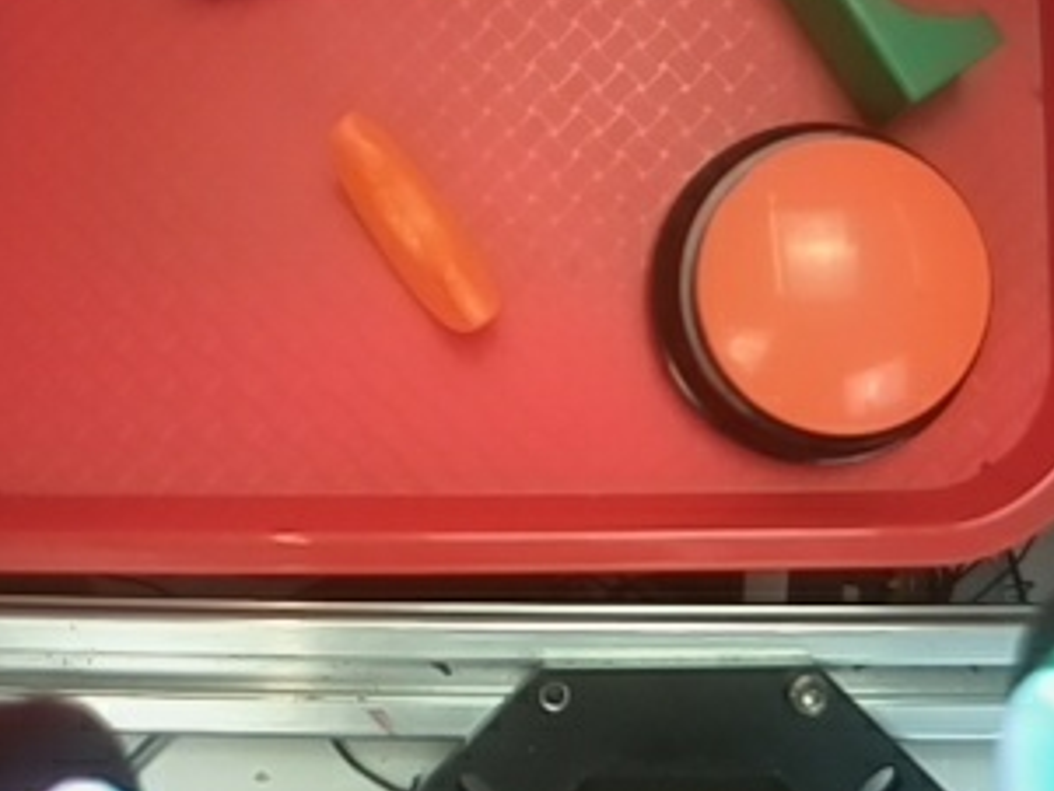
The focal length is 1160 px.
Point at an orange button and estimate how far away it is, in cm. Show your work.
Position in the image: (838, 267)
Edges: (842, 131), (842, 439)
Size in the image = 439 - 131 = 308 px
Physical size ≈ 7.2 cm
Depth = focal length · physical size / size in the image = 1160 · 7.2 / 308 = 27.1 cm
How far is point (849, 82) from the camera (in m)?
0.293
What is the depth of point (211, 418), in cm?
29.1
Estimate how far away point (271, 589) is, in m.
0.284
